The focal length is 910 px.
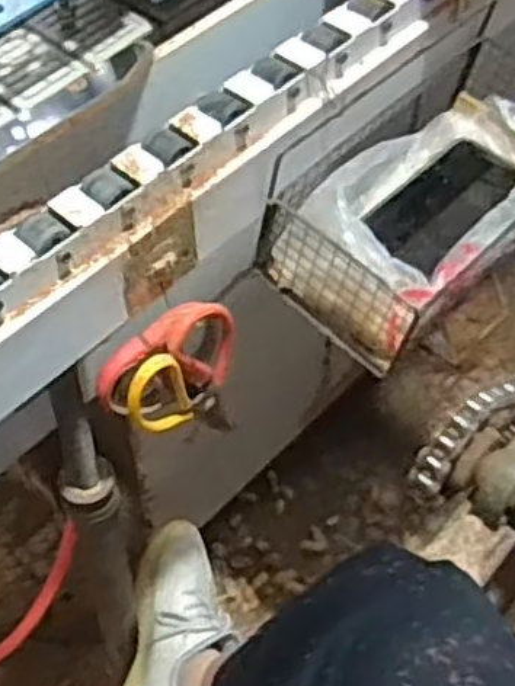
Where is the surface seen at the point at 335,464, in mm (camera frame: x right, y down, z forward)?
(122, 194, 1487)

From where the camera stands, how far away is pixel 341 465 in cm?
148.8

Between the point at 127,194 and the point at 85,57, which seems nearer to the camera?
the point at 127,194

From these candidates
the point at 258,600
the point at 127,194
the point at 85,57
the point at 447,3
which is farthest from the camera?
the point at 258,600

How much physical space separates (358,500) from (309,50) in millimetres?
973

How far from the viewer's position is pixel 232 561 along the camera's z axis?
1.402m

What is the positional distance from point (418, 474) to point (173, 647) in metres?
0.353

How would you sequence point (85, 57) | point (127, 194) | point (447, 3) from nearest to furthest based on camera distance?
point (127, 194), point (85, 57), point (447, 3)

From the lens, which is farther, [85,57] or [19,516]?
[19,516]

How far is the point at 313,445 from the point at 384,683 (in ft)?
3.048

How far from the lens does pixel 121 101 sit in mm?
611

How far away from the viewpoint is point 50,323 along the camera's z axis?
0.556m

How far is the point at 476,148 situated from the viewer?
31.50 inches

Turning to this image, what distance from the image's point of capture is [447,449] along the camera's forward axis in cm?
71.4

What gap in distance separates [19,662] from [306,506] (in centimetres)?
49.2

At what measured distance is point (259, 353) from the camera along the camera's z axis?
1.311 metres

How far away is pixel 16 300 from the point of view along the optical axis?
0.507m

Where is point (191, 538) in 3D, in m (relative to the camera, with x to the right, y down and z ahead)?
(-0.075, 0.218, 1.023)

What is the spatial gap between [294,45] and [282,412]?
2.565ft

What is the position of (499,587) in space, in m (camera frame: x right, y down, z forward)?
(0.307, 0.313, 1.207)

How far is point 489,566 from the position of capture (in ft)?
2.438

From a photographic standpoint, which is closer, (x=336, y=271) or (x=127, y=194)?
(x=127, y=194)

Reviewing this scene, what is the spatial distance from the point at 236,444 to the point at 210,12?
0.754m
